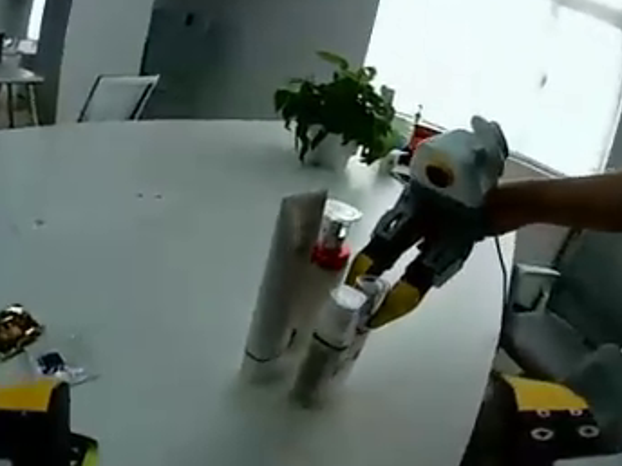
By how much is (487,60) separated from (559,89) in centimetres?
52.2

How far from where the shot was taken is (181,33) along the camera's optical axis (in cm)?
315.1

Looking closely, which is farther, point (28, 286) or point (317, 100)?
point (317, 100)

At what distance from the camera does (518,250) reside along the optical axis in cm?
218.0

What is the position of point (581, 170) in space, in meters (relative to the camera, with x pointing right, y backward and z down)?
(1.737, -1.960, -0.365)

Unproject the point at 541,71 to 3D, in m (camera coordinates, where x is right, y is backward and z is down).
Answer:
(1.495, -1.943, -0.993)

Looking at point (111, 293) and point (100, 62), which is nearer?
point (111, 293)

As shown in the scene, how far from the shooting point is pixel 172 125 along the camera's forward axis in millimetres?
1189

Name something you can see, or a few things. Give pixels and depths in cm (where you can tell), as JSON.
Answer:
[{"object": "potted plant", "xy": [337, 112], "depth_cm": 101.3}, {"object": "clear cap", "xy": [331, 233]}, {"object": "tall white tube", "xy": [282, 273], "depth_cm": 28.6}, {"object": "round white table", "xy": [56, 233], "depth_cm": 45.0}]

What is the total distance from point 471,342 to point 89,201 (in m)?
0.634

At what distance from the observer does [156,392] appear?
0.292 metres

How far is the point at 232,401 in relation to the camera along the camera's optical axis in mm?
310

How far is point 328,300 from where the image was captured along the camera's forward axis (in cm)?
28.9

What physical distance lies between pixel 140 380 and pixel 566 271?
5.479 ft

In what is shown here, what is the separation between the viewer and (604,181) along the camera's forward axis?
0.309 metres

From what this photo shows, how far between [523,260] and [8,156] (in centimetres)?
257.3

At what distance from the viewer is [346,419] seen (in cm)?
32.4
